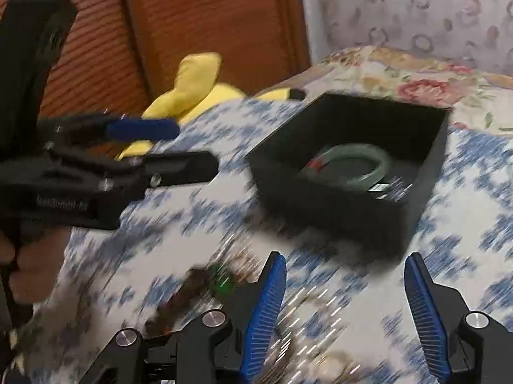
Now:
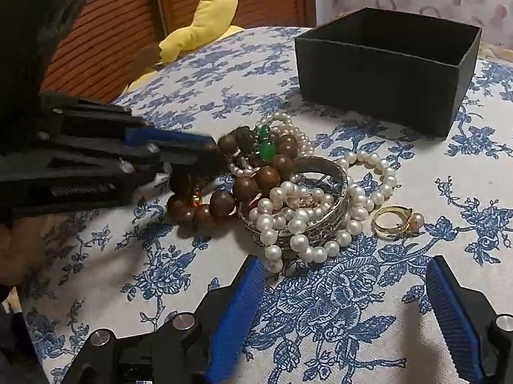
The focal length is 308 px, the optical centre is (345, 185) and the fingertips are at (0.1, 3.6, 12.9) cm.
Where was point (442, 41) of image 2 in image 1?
[406, 129]
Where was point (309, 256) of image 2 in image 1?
out of view
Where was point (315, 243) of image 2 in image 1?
out of view
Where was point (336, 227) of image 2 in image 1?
[280, 377]
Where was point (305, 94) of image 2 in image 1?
[264, 208]
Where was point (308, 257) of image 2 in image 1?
out of view
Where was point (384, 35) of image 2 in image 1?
[345, 127]
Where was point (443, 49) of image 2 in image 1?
[410, 139]
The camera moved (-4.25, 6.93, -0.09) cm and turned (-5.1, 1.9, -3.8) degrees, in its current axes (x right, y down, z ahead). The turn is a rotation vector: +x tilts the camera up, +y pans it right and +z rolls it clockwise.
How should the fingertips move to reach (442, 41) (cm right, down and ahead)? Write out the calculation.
In image 1: (406, 129)
Lens distortion: too large to triangulate
Estimated depth ≈ 27.1 cm
Right of the camera ≈ 9.7 cm
Down from the camera ≈ -14.3 cm
Offset = (right, down, depth) − fingertips = (9.7, -14.3, 27.1) − (0.1, 3.6, 12.9) = (9.6, -17.9, 14.2) cm
Is that point where the fingertips would close? no
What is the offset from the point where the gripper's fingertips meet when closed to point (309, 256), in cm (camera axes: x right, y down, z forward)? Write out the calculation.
In image 1: out of view, so can't triangulate
Estimated depth ≈ 13.3 cm
Right of the camera = (x − centre x) × depth ÷ focal length = (309 − 345) × 13.3 ÷ 308 = -1.6 cm
Down from the camera = (y − centre y) × depth ÷ focal length = (256 − 185) × 13.3 ÷ 308 = 3.1 cm
Offset = (right, down, depth) − fingertips = (-1.6, 3.1, 13.3) − (0.1, 3.6, 12.9) = (-1.7, -0.5, 0.4) cm
Is that point where the fingertips would close? yes
